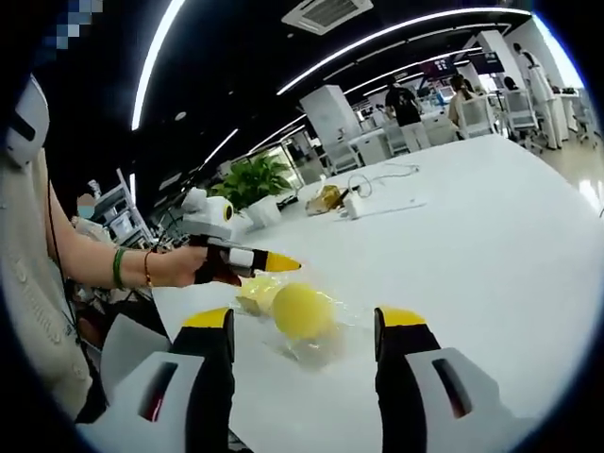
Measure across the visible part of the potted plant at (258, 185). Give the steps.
Actual size ≈ 28.6 cm
Edges: (240, 210), (276, 162)
Size in the image = √((276 - 240)² + (210 - 162)²) = 60 px
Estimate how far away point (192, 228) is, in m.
0.260
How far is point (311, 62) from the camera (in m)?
3.158
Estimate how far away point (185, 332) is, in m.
0.073
